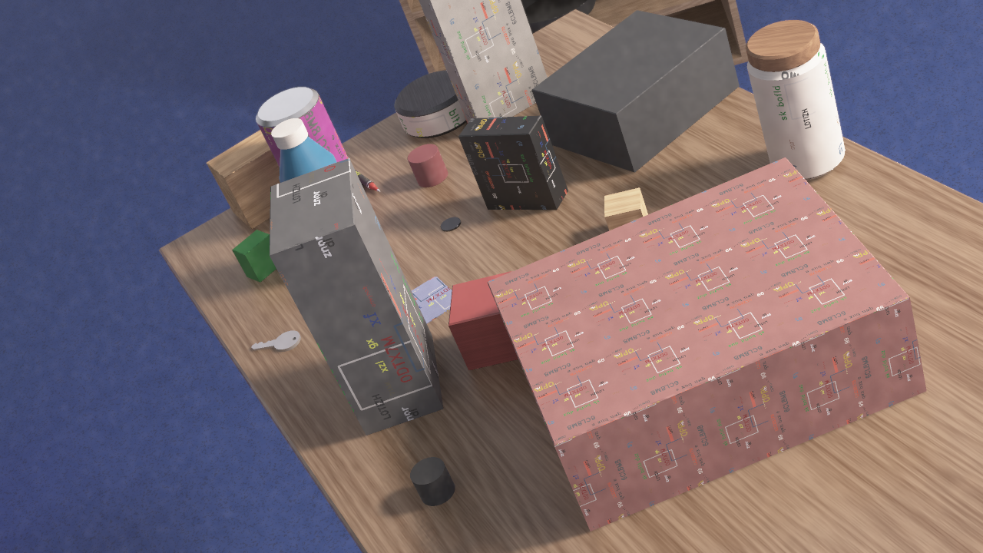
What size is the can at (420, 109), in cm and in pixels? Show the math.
Actual span: about 6.5 cm
Opposite edges: (399, 118), (456, 96)
Span in the image = sqrt((456 - 399)^2 + (118 - 96)^2) = 61 px
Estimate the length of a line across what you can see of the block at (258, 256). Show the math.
Actual span: about 4.1 cm
Opposite edges: (247, 237), (268, 274)
Span in the image = sqrt((268 - 247)^2 + (274 - 237)^2) = 43 px
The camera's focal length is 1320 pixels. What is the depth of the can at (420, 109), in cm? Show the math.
Distance from the camera = focal length * actual span / span in the image = 1320 * 6.5 / 61 = 140.7 cm
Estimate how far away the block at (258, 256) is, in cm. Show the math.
Distance from the camera = focal length * actual span / span in the image = 1320 * 4.1 / 43 = 125.9 cm
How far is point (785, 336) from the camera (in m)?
0.86
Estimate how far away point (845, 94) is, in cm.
278.1
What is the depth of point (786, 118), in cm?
108.5
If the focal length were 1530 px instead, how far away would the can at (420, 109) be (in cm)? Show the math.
Distance from the camera = focal length * actual span / span in the image = 1530 * 6.5 / 61 = 163.0 cm
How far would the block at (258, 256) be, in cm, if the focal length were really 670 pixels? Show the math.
Distance from the camera = focal length * actual span / span in the image = 670 * 4.1 / 43 = 63.9 cm
